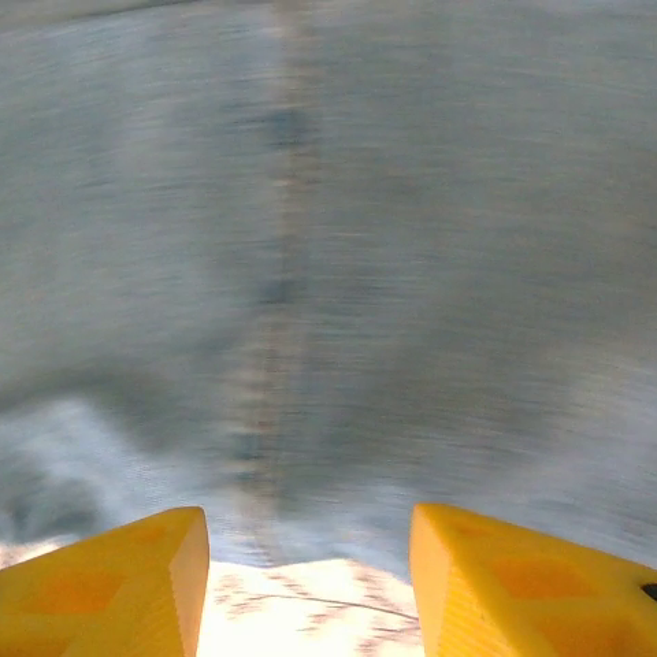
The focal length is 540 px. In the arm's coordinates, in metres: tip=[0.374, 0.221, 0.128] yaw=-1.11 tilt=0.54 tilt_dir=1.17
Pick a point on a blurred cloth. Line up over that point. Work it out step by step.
Blurred cloth: at (477, 274)
Spot straight below the gripper: (415, 413)
Error right in the image ~ 0.023 m
Error up in the image ~ 0.050 m
Image right, in the arm's axes = (cos(yaw), sin(yaw)) = (cos(-1.11), sin(-1.11)) = (0.445, -0.896)
Image up, in the arm's axes = (-sin(yaw), cos(yaw)) = (0.896, 0.445)
Move = error right * image right + error up * image up = 0.023 * (0.445, -0.896) + 0.050 * (0.896, 0.445) = (0.055, 0.002) m
New position = tip + move = (0.374, 0.221) + (0.055, 0.002) = (0.429, 0.223) m
Length of the move = sqrt(0.055**2 + 0.002**2) = 0.055 m
Already lined up (within 0.02 m)? 0.055 >= 0.02, so no
